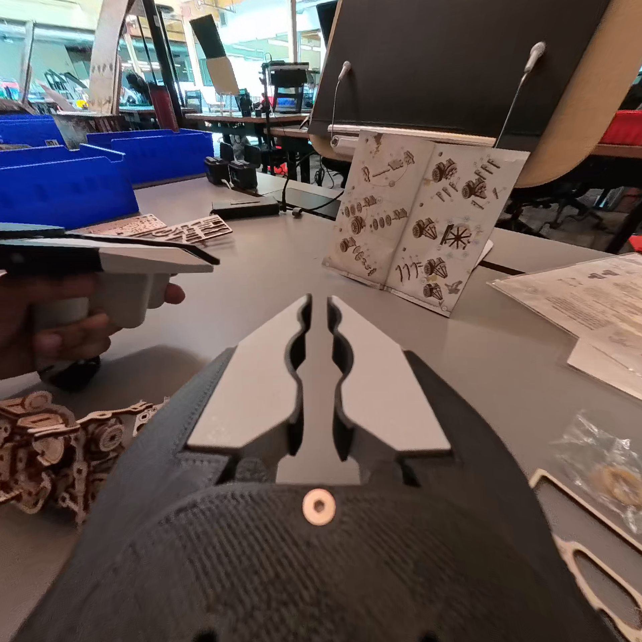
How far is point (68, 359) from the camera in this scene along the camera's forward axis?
8.20 inches

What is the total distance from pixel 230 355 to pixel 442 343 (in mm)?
231

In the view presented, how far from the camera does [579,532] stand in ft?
0.491

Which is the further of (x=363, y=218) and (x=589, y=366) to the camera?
(x=363, y=218)

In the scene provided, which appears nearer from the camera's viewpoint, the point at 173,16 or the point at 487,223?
the point at 487,223

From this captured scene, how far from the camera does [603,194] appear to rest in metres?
2.822

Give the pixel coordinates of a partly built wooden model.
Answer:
(45, 444)

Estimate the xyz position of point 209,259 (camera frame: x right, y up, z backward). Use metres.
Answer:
(-0.095, 0.052, -0.229)

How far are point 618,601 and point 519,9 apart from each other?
437 mm

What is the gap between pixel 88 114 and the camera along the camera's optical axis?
810 millimetres

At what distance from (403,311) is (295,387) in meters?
0.250

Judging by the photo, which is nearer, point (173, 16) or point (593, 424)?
point (593, 424)

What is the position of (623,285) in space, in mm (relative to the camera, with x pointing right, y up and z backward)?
(393, 47, -349)

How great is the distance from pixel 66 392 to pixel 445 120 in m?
0.444

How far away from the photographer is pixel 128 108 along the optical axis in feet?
11.108

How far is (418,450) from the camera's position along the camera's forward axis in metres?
0.064

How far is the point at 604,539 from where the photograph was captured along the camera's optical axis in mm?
147

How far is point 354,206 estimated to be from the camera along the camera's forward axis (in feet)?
1.090
